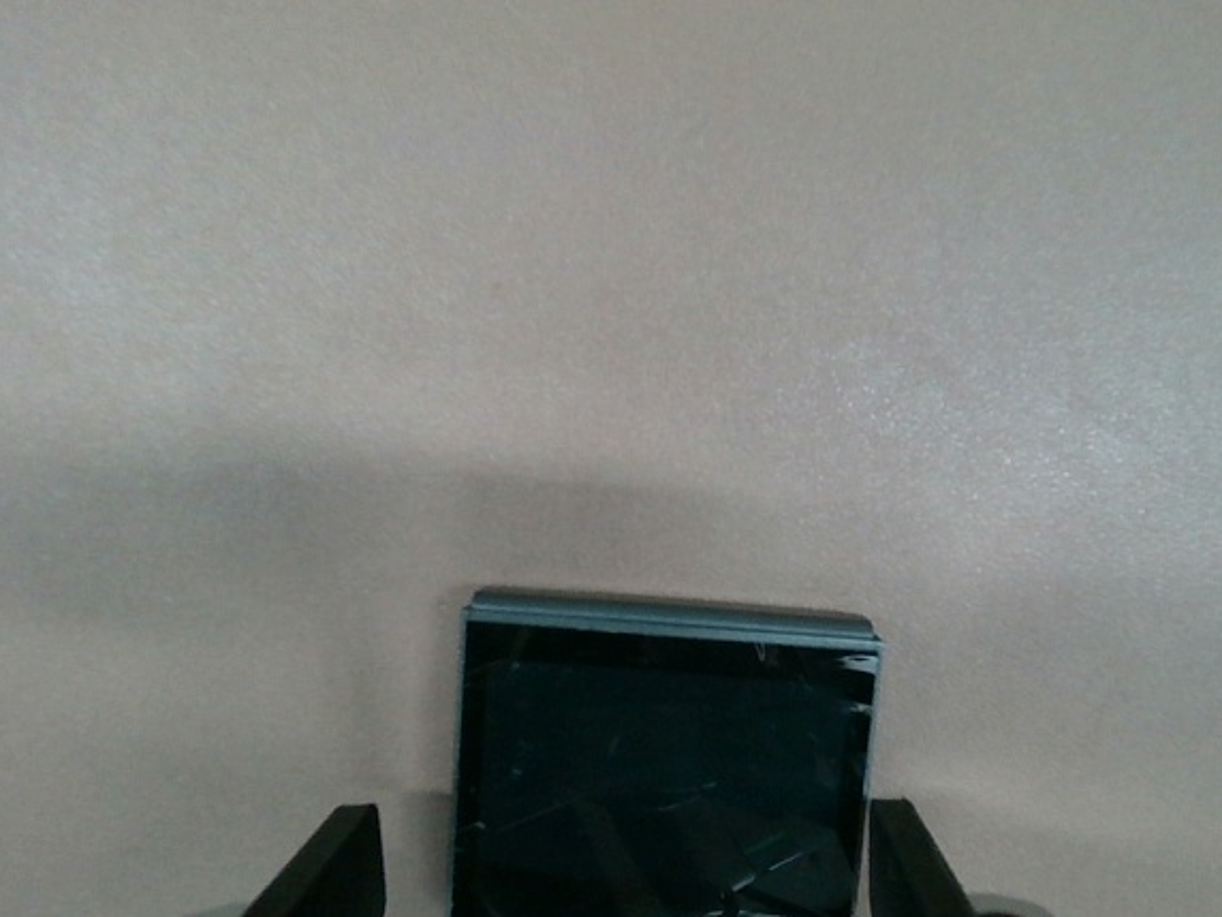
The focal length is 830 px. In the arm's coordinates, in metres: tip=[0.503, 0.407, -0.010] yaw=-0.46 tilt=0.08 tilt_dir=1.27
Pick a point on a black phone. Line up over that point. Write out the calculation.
Black phone: pixel (665, 794)
Spot straight below the gripper: (625, 817)
Error right in the picture ≈ 0.009 m
Error up in the picture ≈ 0.014 m
Picture right, in the arm's axes = (cos(yaw), sin(yaw)) = (cos(-0.46), sin(-0.46)) = (0.896, -0.444)
Picture up, in the arm's axes = (-sin(yaw), cos(yaw)) = (0.444, 0.896)
Move = error right × picture right + error up × picture up = 0.009 × (0.896, -0.444) + 0.014 × (0.444, 0.896) = (0.014, 0.009) m
Target = tip + move = (0.503, 0.407) + (0.014, 0.009) = (0.517, 0.416) m
Distance to move = √(0.014² + 0.009²) = 0.017 m
Already lined up (within 0.02 m)? 0.017 < 0.02, so yes
